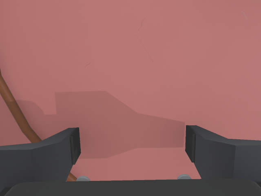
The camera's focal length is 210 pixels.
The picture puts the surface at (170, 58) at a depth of 5.0 inches.
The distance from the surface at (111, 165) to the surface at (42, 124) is 2.1 inches.
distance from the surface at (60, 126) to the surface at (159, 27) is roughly 3.5 inches
